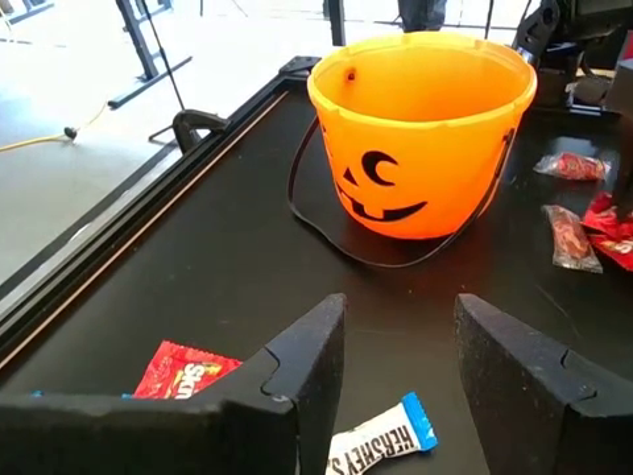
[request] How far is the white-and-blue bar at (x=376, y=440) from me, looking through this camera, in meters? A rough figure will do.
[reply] about 0.26 m
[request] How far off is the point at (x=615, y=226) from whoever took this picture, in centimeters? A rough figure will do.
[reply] about 35 cm
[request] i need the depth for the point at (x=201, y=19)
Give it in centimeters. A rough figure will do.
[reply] about 368 cm
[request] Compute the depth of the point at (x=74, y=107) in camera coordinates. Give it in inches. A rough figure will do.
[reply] about 106 in
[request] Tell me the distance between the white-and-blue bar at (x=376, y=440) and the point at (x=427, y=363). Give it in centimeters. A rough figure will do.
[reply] about 7 cm
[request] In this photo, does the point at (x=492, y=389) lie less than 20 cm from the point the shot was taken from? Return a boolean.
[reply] true
